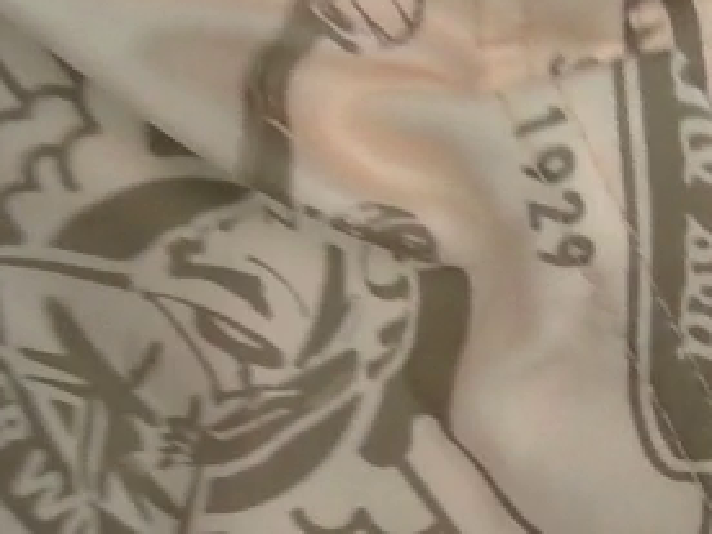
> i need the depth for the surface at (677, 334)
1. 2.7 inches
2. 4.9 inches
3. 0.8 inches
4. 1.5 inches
2
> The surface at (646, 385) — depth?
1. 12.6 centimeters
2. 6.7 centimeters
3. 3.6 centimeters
1
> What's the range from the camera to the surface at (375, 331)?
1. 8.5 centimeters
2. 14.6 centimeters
2
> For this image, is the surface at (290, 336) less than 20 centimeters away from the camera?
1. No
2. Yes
2
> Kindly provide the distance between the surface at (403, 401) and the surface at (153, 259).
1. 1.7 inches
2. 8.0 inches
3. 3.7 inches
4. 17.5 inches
1
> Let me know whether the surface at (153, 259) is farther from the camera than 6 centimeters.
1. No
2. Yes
2
